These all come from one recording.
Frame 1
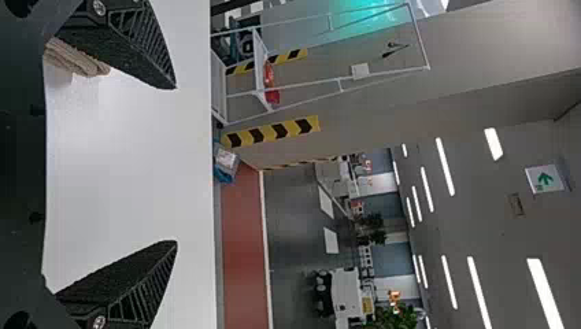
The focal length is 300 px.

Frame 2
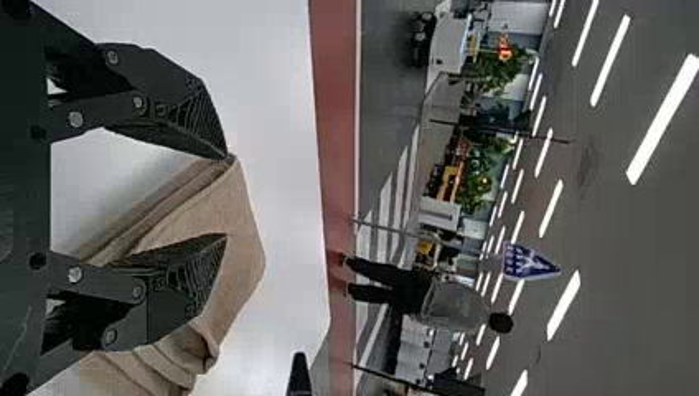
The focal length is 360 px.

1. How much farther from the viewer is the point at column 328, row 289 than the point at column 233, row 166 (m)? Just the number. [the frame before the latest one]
2.61
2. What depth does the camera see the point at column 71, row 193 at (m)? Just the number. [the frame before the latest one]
0.28
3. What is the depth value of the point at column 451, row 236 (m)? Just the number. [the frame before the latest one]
6.81
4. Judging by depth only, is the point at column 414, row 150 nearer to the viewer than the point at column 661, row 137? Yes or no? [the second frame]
No
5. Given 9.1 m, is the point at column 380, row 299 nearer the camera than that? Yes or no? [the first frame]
No
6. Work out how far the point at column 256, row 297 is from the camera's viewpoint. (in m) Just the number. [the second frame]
0.57
